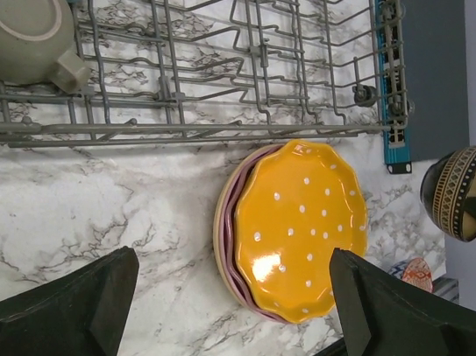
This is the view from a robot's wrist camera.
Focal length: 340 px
Query: Assume the gripper stays where it is. Does the top plate at (301, 209) need to move right to align with it?
Result: No.
Query: Pretend the robot grabs the brown bowl at (470, 172) and brings it to the top plate at (301, 209). Does the gripper carry it left or right in the frame?
Result: left
